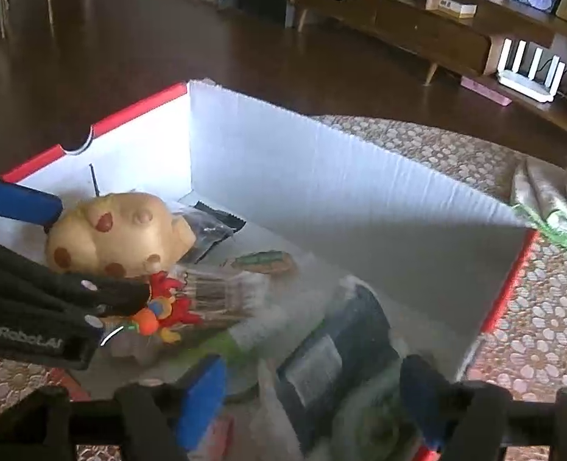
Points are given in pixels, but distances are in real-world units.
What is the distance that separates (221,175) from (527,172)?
33.2 centimetres

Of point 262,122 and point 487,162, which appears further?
point 487,162

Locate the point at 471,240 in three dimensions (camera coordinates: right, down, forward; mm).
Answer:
(112, 5, 256)

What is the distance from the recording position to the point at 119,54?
7.021ft

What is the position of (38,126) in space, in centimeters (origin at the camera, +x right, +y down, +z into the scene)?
(-97.9, -42.1, 159.2)

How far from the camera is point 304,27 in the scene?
230.3 cm

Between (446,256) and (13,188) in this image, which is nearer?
(13,188)

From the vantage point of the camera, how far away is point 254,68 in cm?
193.4

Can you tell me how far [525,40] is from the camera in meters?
1.475

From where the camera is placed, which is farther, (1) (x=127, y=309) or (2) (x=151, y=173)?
(2) (x=151, y=173)

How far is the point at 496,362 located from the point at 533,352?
36 mm

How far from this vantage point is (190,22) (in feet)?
8.143

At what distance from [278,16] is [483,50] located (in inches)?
48.51

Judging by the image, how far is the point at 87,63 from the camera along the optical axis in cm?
207.0

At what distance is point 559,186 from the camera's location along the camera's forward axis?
0.428 meters

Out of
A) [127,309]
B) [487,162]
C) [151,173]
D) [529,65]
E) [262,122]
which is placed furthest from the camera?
[529,65]

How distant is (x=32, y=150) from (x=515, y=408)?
67.89 inches

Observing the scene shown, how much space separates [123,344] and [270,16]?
2.498 m

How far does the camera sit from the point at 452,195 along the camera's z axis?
0.252 m

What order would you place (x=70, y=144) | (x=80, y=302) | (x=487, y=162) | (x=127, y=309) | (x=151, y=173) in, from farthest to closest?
(x=487, y=162), (x=151, y=173), (x=70, y=144), (x=127, y=309), (x=80, y=302)

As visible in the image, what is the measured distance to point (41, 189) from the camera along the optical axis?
26.8 cm

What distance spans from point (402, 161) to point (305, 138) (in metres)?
0.071

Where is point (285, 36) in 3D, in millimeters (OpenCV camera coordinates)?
(0, -1041, 2284)
